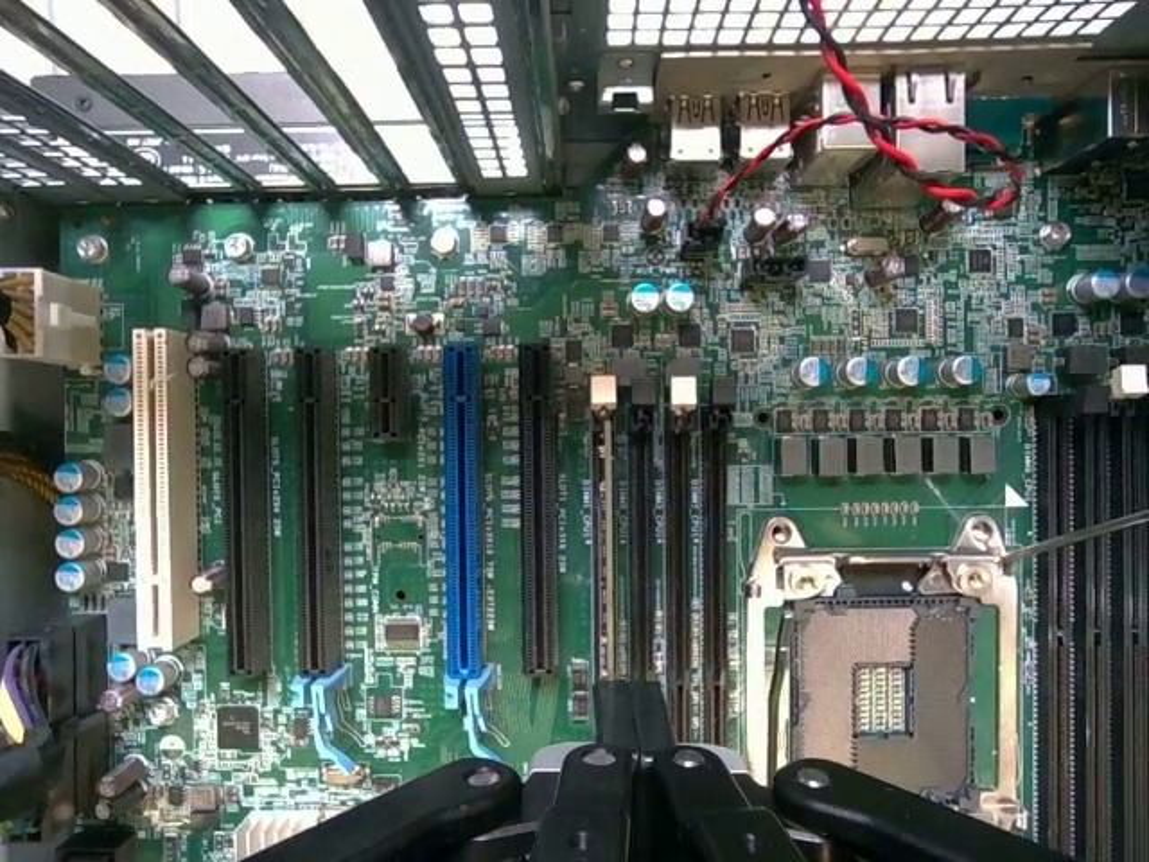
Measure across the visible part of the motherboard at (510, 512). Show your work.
Real span ≈ 28.0 cm
Edges: (69, 527), (1072, 495)
Apparent span = √((1072 - 69)² + (527 - 495)²) = 1004 px
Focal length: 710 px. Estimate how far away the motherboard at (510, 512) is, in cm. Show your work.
Distance = focal length × real span / apparent span = 710 × 28.0 / 1004 = 19.8 cm
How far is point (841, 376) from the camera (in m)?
0.194
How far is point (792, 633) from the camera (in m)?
0.197
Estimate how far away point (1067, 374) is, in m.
0.193
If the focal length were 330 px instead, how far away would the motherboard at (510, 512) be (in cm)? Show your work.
Distance = focal length × real span / apparent span = 330 × 28.0 / 1004 = 9.2 cm
